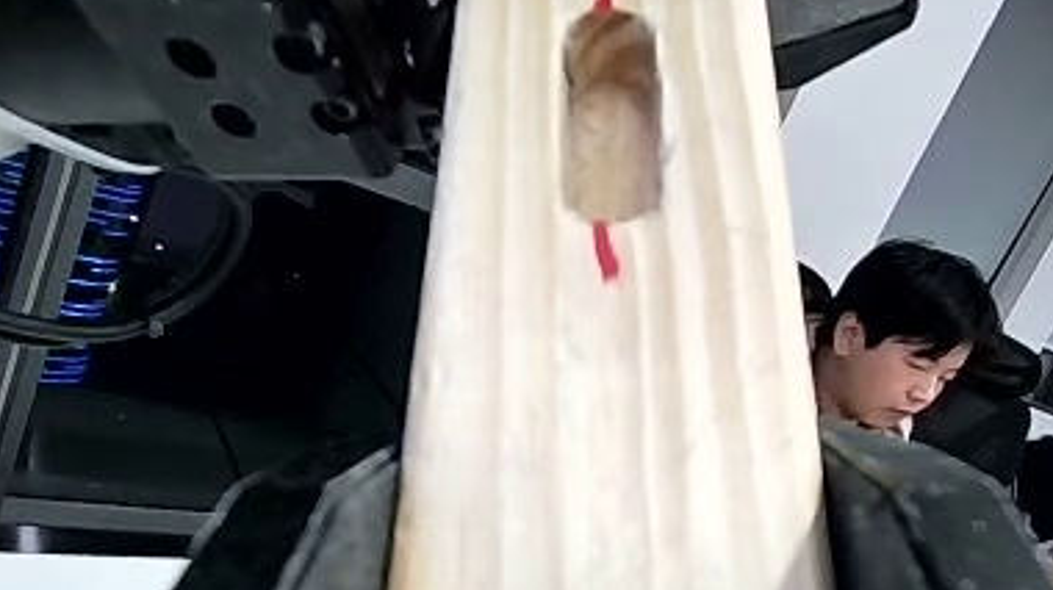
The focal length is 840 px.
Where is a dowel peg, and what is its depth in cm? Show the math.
Pixel: (608, 117)
Edges: (566, 116), (660, 116)
Apparent size = 660 − 566 = 94 px
Real size ≈ 1.1 cm
Distance from the camera = focal length × real size / apparent size = 840 × 1.1 / 94 = 9.8 cm
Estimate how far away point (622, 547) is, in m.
0.077
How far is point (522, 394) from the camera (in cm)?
8.3
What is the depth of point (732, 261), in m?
0.089
